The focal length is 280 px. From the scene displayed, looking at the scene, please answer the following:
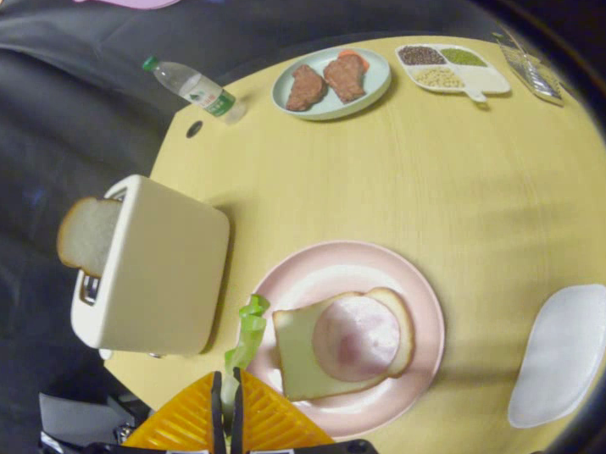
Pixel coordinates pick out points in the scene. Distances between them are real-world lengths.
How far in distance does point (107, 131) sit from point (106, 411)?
0.997 meters

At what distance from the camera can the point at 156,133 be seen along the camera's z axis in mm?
742

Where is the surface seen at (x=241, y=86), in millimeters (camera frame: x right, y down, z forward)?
(-113, -378, 560)

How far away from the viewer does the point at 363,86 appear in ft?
1.195

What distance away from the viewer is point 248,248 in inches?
14.04

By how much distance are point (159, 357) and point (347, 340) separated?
0.325m

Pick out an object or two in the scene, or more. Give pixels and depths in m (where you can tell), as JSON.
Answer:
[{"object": "pink plate", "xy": [412, 288], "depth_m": 0.231}, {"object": "leafy greens", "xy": [248, 332]}, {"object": "metal grater", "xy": [530, 72]}, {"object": "round yellow table", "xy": [446, 174], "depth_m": 0.269}, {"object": "bread slice", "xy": [297, 351], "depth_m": 0.242}, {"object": "light green plate", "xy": [331, 80], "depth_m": 0.381}]

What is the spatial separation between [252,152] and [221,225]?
0.524ft

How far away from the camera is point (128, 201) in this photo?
0.246 meters

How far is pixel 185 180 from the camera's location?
0.501 m

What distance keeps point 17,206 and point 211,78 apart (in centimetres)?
67.3

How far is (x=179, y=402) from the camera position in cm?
8.5

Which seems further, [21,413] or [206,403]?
[21,413]

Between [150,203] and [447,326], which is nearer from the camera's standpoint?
[447,326]

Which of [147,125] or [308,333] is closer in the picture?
[308,333]

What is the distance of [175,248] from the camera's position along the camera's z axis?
289mm

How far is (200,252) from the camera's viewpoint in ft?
1.050

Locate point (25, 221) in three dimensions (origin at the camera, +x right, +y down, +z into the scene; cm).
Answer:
(-70.9, -5.9, 46.1)
